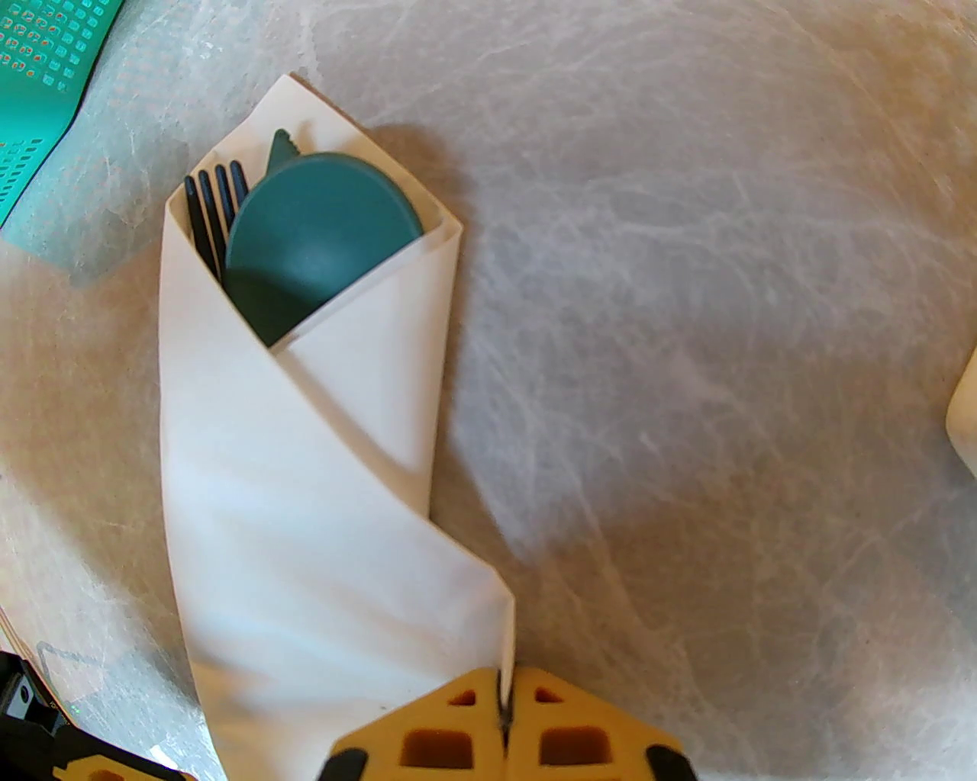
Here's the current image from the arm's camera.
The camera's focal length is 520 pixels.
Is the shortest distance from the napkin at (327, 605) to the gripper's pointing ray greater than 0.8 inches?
yes
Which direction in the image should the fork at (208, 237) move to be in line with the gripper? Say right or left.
right
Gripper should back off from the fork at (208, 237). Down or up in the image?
down
